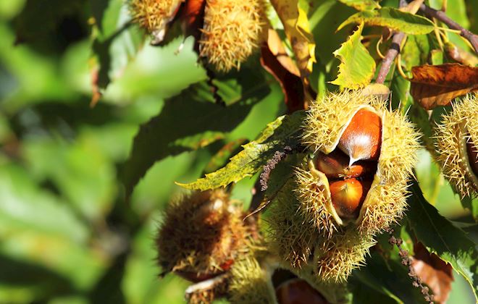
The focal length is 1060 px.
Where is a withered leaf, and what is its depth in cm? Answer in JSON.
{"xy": [283, 71], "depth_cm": 59.0}
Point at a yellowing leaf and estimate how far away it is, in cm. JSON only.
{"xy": [253, 153], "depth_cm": 51.9}
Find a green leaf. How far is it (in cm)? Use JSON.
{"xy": [192, 123], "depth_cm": 64.9}
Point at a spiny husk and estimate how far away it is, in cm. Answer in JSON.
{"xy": [385, 174], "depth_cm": 49.2}
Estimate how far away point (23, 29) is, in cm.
75.7
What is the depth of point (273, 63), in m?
0.594
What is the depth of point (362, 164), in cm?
50.2
